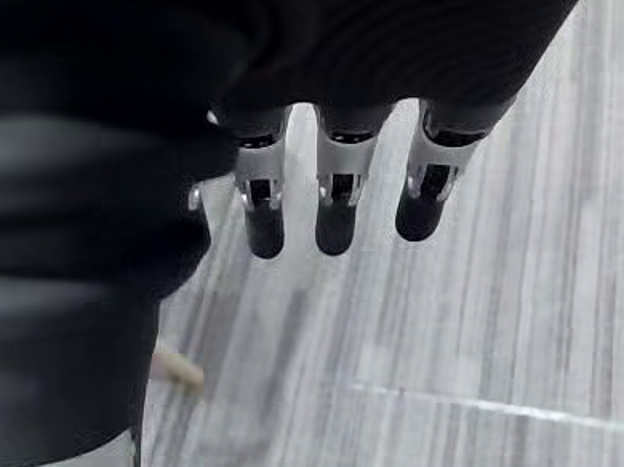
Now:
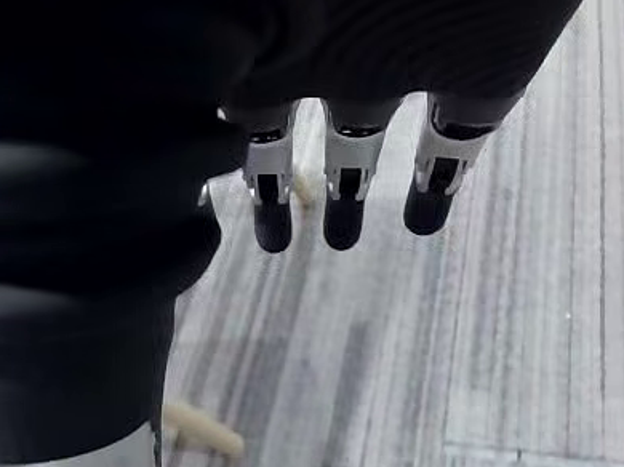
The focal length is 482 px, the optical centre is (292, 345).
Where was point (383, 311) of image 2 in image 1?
[317, 280]
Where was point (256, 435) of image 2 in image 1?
[213, 370]
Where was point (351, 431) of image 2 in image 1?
[289, 370]
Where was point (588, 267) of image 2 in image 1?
[459, 268]
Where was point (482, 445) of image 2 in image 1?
[379, 384]
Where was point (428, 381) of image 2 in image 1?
[346, 337]
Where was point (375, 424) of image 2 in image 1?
[307, 366]
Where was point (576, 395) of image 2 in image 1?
[441, 355]
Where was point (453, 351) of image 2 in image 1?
[366, 317]
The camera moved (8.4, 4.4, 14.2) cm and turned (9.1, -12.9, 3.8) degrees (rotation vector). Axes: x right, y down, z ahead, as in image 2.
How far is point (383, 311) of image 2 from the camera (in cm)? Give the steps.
In image 1: (317, 280)
Lens distortion: small
With the camera's turn undone = (317, 280) rotated by (-9.1, 12.9, -3.8) degrees = (426, 351)
Disparity in x = 426 - 383 = 43 px
Pixels from centre = 426 - 292 = 134 px
Depth = (focal length * move right - pixels from centre * move ahead) / disparity = (482 * 8.4 - 134 * 14.2) / 43 = (4048.8 - 1902.8) / 43 = 2146 / 43 = 49.9 cm
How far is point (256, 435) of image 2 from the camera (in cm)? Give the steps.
In image 1: (213, 370)
Lens distortion: small
With the camera's turn undone = (213, 370) rotated by (-9.1, 12.9, -3.8) degrees = (326, 449)
Disparity in x = 326 - 256 = 70 px
Pixels from centre = 326 - 292 = 34 px
Depth = (focal length * move right - pixels from centre * move ahead) / disparity = (482 * 8.4 - 34 * 14.2) / 70 = (4048.8 - 482.8) / 70 = 3566 / 70 = 50.9 cm
